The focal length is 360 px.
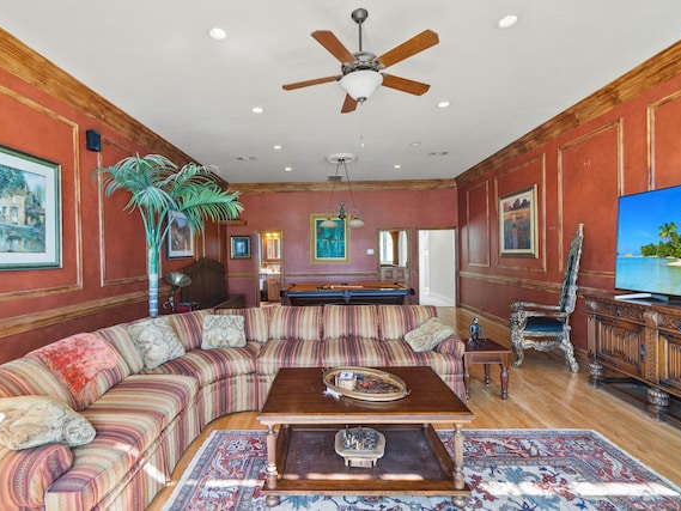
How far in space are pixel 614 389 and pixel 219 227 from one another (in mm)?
6979

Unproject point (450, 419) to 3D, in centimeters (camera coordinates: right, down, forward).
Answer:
(57, 85, 187)

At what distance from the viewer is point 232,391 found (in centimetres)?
297

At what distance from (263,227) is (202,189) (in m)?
4.60

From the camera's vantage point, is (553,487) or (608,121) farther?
(608,121)

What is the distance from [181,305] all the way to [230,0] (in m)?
3.74

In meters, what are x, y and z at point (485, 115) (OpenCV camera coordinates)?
(1.73, -1.68, 4.36)

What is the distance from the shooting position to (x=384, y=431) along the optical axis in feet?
7.44

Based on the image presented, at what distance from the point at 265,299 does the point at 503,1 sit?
876 cm

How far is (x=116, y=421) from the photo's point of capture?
6.04 feet

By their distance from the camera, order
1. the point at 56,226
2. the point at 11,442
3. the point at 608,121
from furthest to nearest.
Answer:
the point at 608,121 > the point at 56,226 > the point at 11,442

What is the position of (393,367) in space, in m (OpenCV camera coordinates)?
(0.39, 0.84, 2.68)

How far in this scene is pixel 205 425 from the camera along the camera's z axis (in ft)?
9.01

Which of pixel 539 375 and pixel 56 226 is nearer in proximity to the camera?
pixel 56 226

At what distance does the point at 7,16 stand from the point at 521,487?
4.36 m

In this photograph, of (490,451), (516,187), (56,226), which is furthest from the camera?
(516,187)

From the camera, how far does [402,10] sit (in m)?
2.39

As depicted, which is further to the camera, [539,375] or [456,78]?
[539,375]

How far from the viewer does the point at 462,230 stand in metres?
7.97

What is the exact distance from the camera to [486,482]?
2.11 m

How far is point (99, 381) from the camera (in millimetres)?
2183

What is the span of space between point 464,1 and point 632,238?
2508mm

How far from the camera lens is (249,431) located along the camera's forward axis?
8.83 feet
